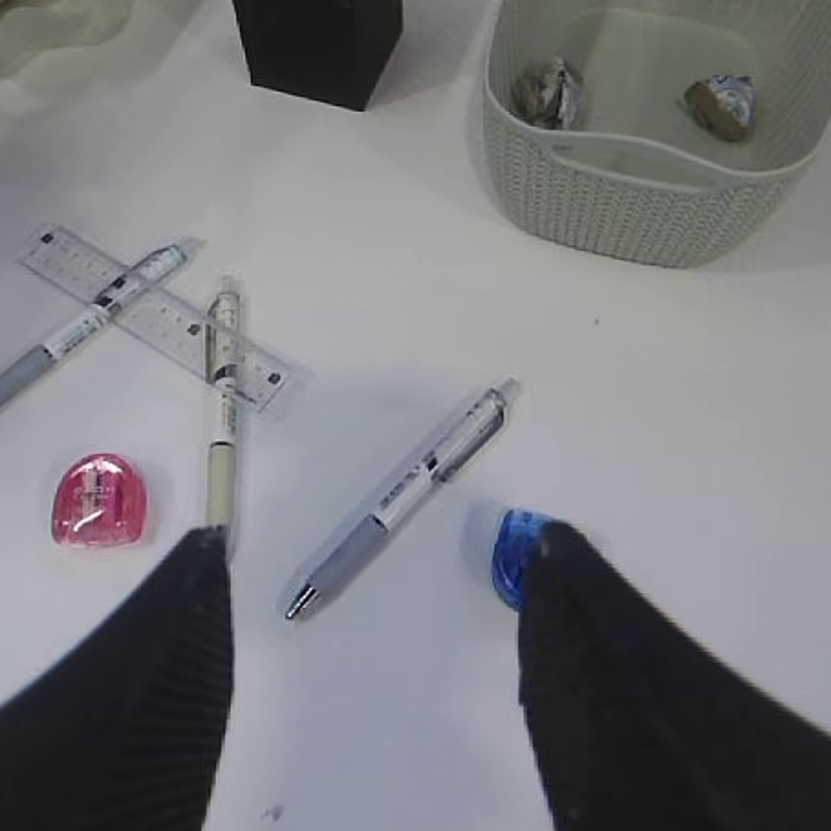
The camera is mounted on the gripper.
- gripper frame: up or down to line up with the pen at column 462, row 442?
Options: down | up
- down
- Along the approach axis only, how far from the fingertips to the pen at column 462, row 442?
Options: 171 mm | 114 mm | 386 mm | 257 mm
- 257 mm
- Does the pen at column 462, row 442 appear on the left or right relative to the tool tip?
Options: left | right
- right
